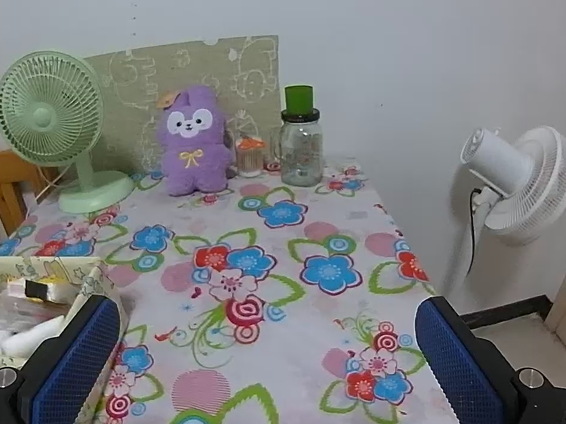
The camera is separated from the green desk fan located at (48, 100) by 53 cm.
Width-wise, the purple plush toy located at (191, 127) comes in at 12 cm.
